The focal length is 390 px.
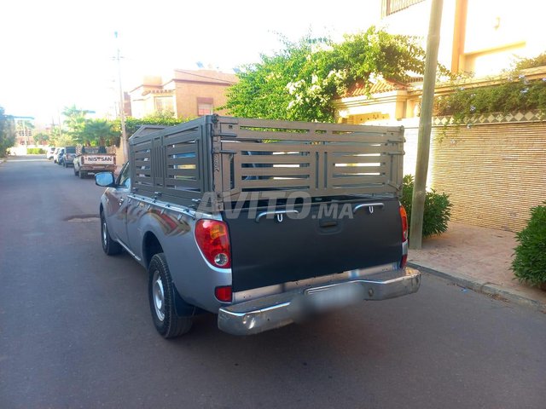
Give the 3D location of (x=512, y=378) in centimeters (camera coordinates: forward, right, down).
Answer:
(308, 188, 137)

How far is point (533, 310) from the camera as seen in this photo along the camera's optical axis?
4.43 m

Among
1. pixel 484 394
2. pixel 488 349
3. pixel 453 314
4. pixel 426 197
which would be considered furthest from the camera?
pixel 426 197

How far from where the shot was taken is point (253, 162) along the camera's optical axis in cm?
310

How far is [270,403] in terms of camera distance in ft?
9.09

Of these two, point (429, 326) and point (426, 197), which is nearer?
point (429, 326)

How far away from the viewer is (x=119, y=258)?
21.0ft

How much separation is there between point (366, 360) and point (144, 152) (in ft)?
10.3

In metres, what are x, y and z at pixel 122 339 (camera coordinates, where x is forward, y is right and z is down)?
(3.67, -1.41, 1.27)

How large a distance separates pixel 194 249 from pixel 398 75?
10.4m

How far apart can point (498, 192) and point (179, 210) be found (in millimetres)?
7077

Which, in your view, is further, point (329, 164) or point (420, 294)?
point (420, 294)

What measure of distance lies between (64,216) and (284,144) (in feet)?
29.4

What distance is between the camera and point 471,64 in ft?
40.2

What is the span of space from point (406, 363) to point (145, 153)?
3.36 metres

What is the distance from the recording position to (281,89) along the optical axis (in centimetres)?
1372

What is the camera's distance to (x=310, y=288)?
3113 mm

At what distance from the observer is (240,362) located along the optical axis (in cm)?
332

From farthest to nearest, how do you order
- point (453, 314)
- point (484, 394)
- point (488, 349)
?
point (453, 314) → point (488, 349) → point (484, 394)

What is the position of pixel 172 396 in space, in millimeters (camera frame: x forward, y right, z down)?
(2832, -724, 1389)

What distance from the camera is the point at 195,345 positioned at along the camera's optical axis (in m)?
3.59

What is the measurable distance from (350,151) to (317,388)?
2.02 metres
